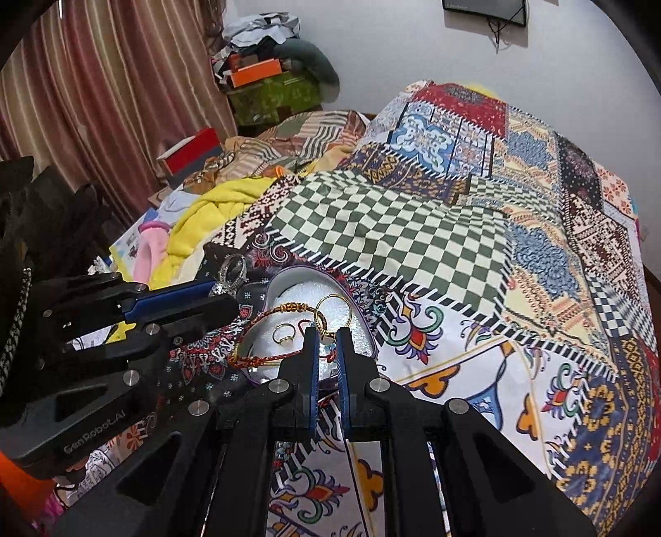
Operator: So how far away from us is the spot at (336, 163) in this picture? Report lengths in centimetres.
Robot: 49.4
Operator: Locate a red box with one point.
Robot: (192, 155)
